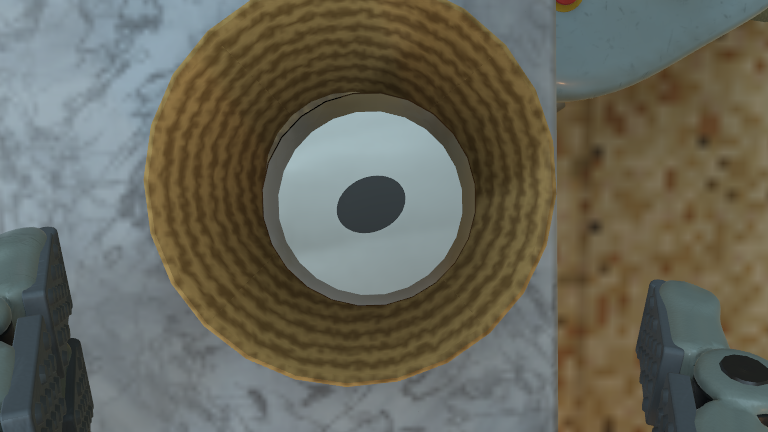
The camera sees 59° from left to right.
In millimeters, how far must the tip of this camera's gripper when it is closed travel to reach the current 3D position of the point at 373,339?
146

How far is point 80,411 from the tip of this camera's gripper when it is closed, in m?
0.057

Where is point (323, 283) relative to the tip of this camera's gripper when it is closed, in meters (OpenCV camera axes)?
(-0.014, -0.002, 0.059)

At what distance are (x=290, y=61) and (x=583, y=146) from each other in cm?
87.7

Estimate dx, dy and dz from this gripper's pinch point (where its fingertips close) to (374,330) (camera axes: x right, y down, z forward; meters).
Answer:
(0.000, 0.027, 0.146)

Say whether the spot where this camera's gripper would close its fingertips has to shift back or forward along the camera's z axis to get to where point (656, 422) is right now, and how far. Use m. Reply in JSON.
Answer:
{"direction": "back", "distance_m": 0.029}

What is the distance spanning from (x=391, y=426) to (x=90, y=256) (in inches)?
6.54

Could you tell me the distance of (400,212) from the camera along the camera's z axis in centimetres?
20.0

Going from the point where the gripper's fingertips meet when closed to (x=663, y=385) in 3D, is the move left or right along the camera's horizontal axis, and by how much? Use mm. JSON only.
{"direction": "right", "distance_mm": 55}

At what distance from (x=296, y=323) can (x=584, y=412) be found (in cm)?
96.3

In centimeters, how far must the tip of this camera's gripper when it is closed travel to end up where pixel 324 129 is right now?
7.2

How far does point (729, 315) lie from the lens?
3.700 ft

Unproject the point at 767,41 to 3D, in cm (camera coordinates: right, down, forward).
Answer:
(60.9, -27.7, 108.5)

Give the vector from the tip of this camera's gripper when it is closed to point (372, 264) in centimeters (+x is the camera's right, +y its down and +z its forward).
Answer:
(0.1, -0.7, 5.7)

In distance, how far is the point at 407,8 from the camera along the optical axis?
0.265 metres

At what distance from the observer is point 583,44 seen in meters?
0.812

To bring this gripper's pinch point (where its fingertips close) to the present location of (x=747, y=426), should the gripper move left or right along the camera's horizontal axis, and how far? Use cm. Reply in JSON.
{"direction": "right", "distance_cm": 6.0}

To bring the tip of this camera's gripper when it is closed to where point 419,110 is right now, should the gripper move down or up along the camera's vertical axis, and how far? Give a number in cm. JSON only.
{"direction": "up", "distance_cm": 5.4}

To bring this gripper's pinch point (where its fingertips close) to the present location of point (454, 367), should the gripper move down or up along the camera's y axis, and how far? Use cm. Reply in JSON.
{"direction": "down", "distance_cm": 5.3}

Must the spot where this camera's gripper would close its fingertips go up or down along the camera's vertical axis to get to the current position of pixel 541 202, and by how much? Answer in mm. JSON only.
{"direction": "up", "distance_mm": 27}
